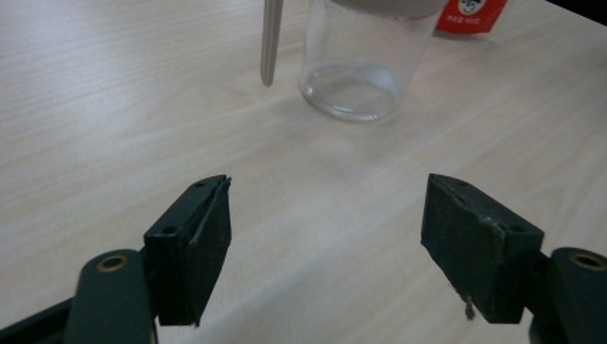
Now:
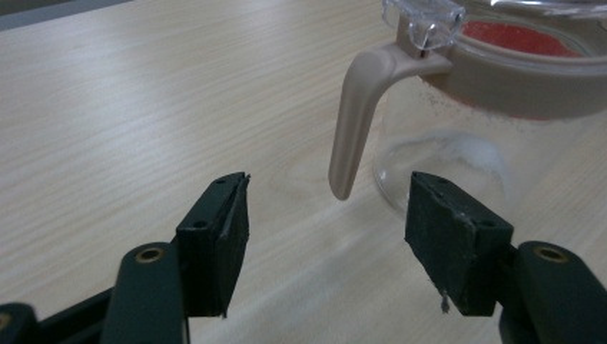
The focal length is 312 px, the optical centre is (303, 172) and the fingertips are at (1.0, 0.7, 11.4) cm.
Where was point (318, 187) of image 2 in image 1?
[256, 89]
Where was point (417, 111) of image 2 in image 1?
[334, 36]
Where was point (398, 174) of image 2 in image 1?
[321, 86]
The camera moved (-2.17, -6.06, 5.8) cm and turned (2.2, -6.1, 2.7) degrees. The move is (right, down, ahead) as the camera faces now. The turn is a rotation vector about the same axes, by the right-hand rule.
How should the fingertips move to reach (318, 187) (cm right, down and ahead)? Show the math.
In image 1: (256, 89)
Lens distortion: small
Without the rotation = (256, 89) rotated by (-2.2, 6.1, -2.7) degrees = (286, 104)
Shift in y = 104 - 187 = -83 px
Pixels from centre = 104 - 172 = -68 px
Depth = (focal length * move down - pixels from centre * move ahead) / shift = (312 * (-6.06) - (-68) * 5.8) / (-83) = (-1890.72 - (-394.4)) / (-83) = -1496.32 / (-83) = 18.0 cm
Right of the camera = (x - centre x) * depth / focal length = (318 - 303) * 18.0 / 312 = 0.9 cm
Down from the camera = (y - centre y) * depth / focal length = (187 - 172) * 18.0 / 312 = 0.9 cm
From the fingertips = (right, down, depth) - fingertips = (0.9, 0.9, 18.0) - (1.0, 0.7, 11.4) = (-0.1, 0.2, 6.6) cm
Between the fingers? no
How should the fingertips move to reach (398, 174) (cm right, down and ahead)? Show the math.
In image 1: (321, 86)
Lens distortion: small
Without the rotation = (321, 86) rotated by (-2.2, 6.1, -2.7) degrees = (350, 96)
Shift in y = 96 - 174 = -78 px
Pixels from centre = 96 - 172 = -76 px
Depth = (focal length * move down - pixels from centre * move ahead) / shift = (312 * (-6.06) - (-76) * 5.8) / (-78) = (-1890.72 - (-440.8)) / (-78) = -1449.92 / (-78) = 18.6 cm
Right of the camera = (x - centre x) * depth / focal length = (398 - 303) * 18.6 / 312 = 5.7 cm
Down from the camera = (y - centre y) * depth / focal length = (174 - 172) * 18.6 / 312 = 0.1 cm
From the fingertips = (right, down, depth) - fingertips = (5.7, 0.1, 18.6) - (1.0, 0.7, 11.4) = (4.7, -0.6, 7.2) cm
Between the fingers? no
